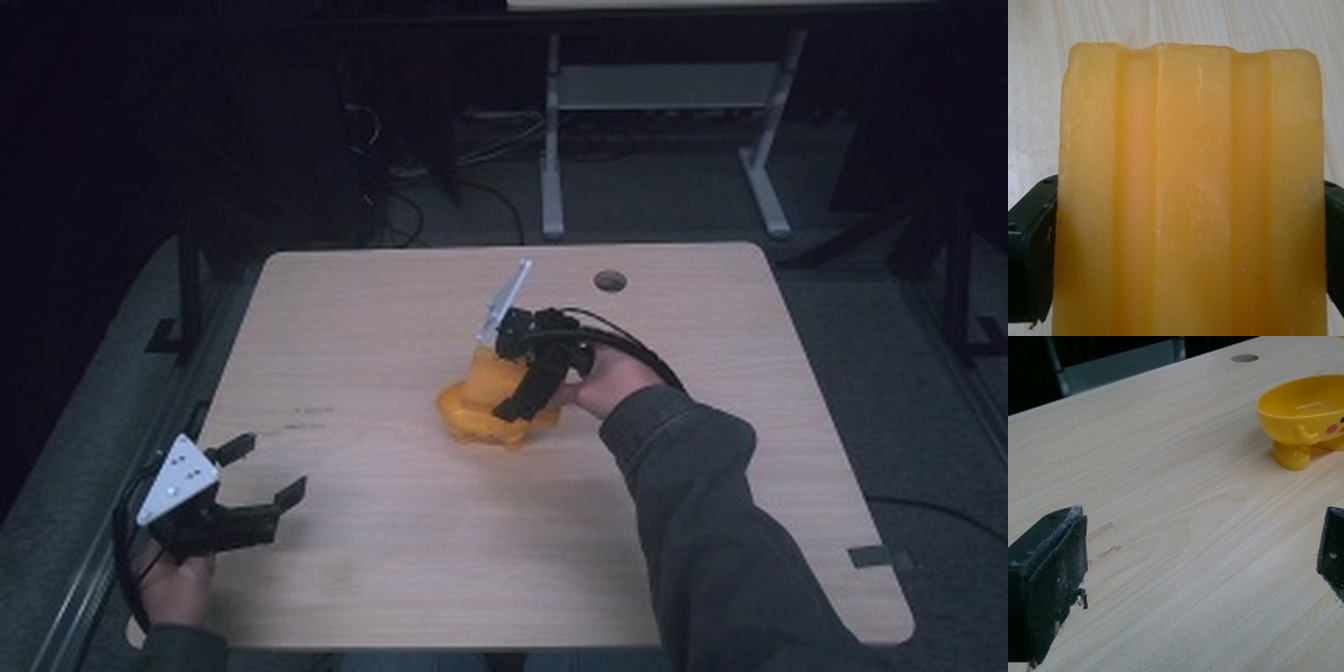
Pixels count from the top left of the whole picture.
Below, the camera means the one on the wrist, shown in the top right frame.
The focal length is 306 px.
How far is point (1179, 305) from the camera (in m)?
0.071
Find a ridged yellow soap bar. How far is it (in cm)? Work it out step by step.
Position in the image: (1190, 189)
Endpoints: (1057, 189), (1323, 189)
Apparent size = 1323 − 1057 = 266 px
Actual size ≈ 6.6 cm
Depth = focal length × actual size ÷ apparent size = 306 × 6.6 ÷ 266 = 7.6 cm
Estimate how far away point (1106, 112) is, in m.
0.076
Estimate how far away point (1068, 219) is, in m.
0.075
